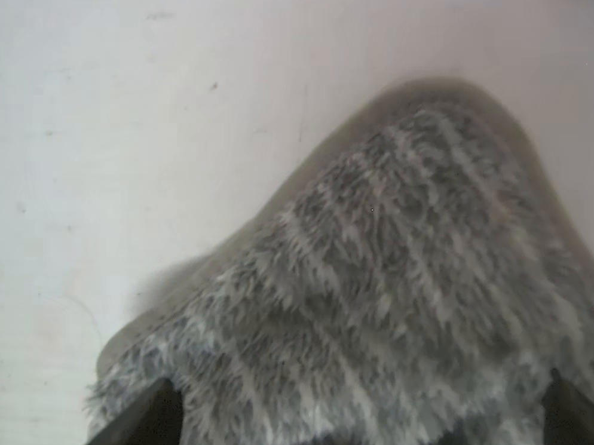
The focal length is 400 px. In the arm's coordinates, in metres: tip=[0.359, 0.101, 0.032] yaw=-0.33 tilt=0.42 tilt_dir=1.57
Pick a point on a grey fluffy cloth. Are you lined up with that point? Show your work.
Grey fluffy cloth: at (358, 346)
Spot straight below the gripper: (354, 386)
Offset right in the image: about 0.001 m
Offset up in the image: about 0.009 m
Image right, in the arm's axes = (cos(yaw), sin(yaw)) = (cos(-0.33), sin(-0.33)) = (0.946, -0.324)
Image up, in the arm's axes = (-sin(yaw), cos(yaw)) = (0.324, 0.946)
Move = offset right * image right + offset up * image up = 0.001 * (0.946, -0.324) + 0.009 * (0.324, 0.946) = (0.004, 0.008) m
New position = tip + move = (0.359, 0.101) + (0.004, 0.008) = (0.363, 0.109) m
Length of the move = sqrt(0.004^2 + 0.008^2) = 0.009 m
Lined up (within 0.02 m)? 0.009 < 0.02, so yes
